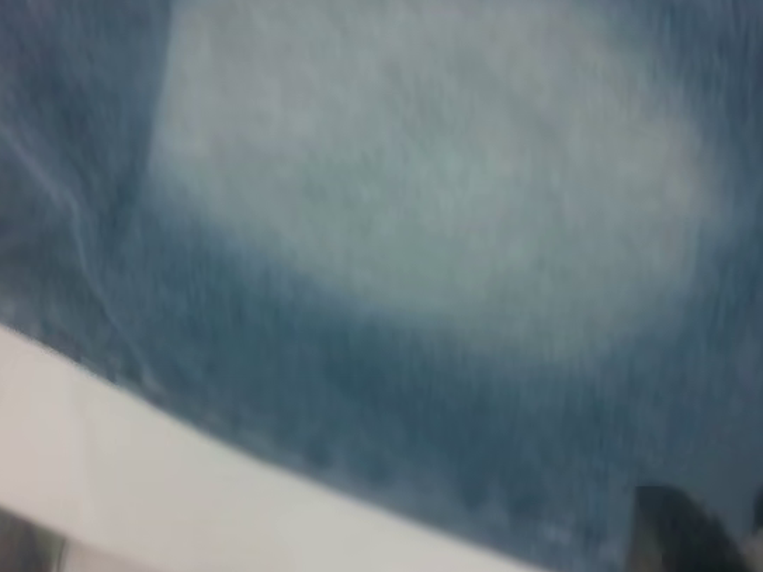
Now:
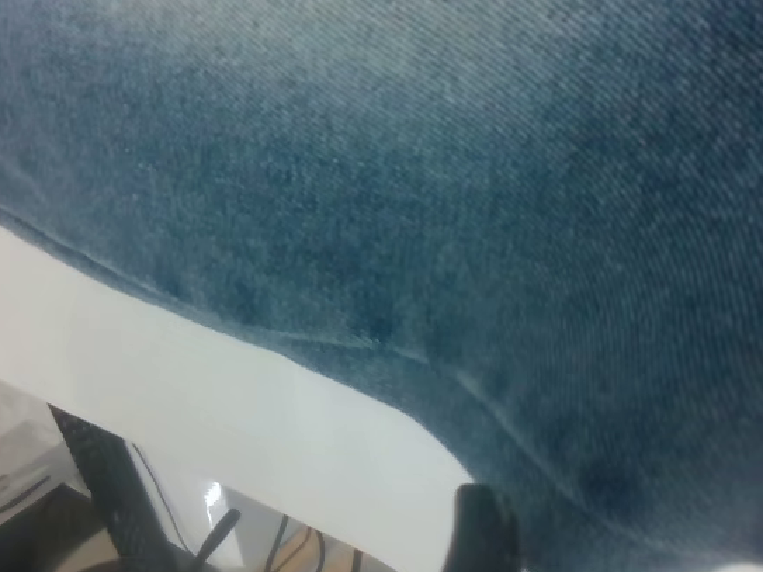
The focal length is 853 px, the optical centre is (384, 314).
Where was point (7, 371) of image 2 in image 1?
[98, 538]
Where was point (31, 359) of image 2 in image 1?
[130, 527]
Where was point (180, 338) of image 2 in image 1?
[286, 510]
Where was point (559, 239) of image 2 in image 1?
[605, 447]
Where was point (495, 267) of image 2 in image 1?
[560, 463]
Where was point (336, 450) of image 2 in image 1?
out of view
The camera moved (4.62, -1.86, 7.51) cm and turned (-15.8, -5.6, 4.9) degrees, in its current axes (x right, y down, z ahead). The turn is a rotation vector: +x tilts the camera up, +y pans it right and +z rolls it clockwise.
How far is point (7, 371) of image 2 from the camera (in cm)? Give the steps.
Match in image 1: (98, 538)
Lens distortion: small
Without the rotation = (98, 538) rotated by (15.8, 5.6, -4.9) degrees = (206, 314)
Parallax in x = 206 - 7 = 199 px
Pixels from centre = 206 - 384 = -178 px
Depth = (focal length · move right - pixels from centre · move ahead) / parallax = (853 · 4.62 - (-178) · 7.51) / 199 = (3940.86 - (-1336.78)) / 199 = 5277.64 / 199 = 26.5 cm
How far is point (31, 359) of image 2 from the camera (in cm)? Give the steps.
Match in image 1: (130, 527)
Lens distortion: small
Without the rotation = (130, 527) rotated by (15.8, 5.6, -4.9) degrees = (234, 302)
Parallax in x = 234 - 31 = 203 px
Pixels from centre = 234 - 384 = -150 px
Depth = (focal length · move right - pixels from centre · move ahead) / parallax = (853 · 4.62 - (-150) · 7.51) / 203 = (3940.86 - (-1126.5)) / 203 = 5067.36 / 203 = 25.0 cm
